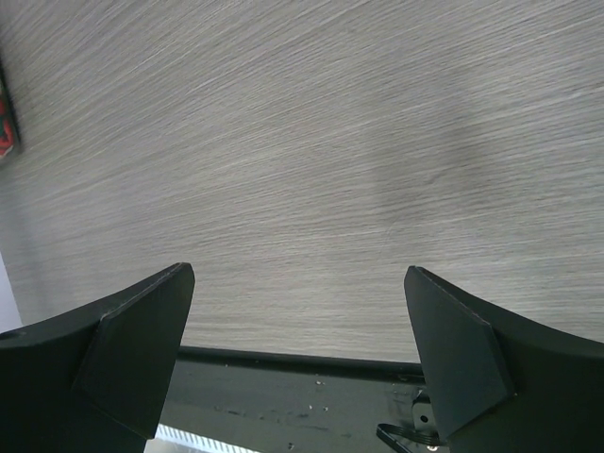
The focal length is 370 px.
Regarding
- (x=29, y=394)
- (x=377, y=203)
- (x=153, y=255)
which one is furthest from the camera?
(x=153, y=255)

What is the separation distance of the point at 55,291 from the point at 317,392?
49.5 centimetres

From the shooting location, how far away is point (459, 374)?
0.097 m

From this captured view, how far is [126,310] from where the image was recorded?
9.4cm

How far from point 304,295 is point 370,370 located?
0.294 feet

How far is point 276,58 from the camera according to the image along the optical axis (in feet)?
1.028

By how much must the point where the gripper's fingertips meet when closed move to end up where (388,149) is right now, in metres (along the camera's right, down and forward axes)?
(0.068, -0.076, 0.132)

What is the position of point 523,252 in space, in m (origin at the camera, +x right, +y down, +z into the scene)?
(0.150, 0.018, 0.249)

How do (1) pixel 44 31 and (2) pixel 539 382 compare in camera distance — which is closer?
(2) pixel 539 382

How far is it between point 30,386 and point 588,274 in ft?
0.936

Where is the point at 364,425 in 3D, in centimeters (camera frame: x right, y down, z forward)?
(5.8, 18.7, 34.5)

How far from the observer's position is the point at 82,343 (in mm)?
76

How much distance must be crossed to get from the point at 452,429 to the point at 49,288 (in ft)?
2.293

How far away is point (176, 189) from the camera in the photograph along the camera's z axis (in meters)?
0.409

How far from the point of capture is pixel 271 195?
34.6 cm

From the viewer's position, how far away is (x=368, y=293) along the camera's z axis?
1.035ft

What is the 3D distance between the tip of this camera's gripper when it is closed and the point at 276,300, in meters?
0.228

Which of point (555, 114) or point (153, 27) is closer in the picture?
point (555, 114)

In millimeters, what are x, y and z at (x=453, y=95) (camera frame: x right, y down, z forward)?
(103, -89, 251)

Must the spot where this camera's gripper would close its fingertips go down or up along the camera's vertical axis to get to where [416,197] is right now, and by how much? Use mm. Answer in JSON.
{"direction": "up", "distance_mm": 39}

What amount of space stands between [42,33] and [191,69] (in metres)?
0.275

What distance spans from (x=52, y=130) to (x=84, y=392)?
55.9 cm

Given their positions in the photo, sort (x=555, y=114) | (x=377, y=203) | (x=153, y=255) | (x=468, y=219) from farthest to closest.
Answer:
(x=153, y=255)
(x=377, y=203)
(x=468, y=219)
(x=555, y=114)

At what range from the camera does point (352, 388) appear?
34.4 centimetres

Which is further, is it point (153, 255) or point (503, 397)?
point (153, 255)

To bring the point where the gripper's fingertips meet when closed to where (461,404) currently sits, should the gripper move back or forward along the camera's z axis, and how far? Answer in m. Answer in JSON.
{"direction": "back", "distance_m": 0.054}

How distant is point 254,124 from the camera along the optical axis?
338 millimetres
